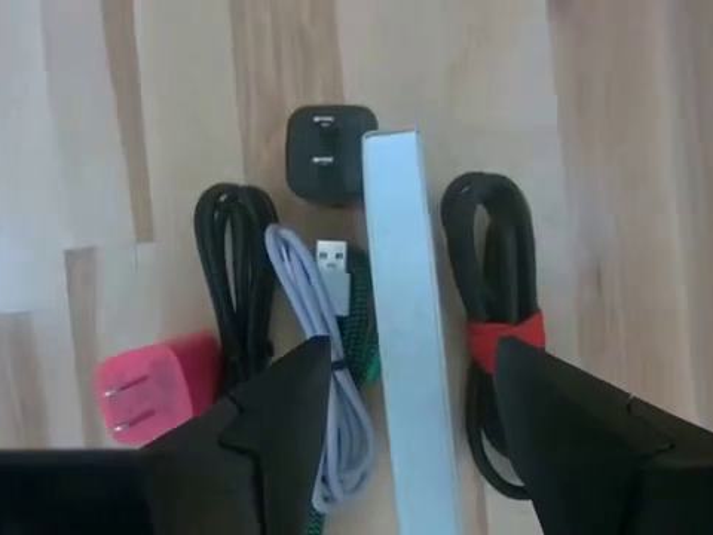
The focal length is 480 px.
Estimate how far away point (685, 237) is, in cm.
19.5
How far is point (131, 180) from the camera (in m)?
0.215
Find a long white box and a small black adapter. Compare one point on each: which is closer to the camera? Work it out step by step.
Long white box: at (415, 357), depth ≈ 12.1 cm
Small black adapter: at (331, 152), depth ≈ 16.8 cm
Comparison: 12.1 < 16.8
Closer: long white box
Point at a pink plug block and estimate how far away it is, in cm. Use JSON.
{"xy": [158, 390], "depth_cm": 17.6}
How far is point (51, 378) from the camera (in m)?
0.220
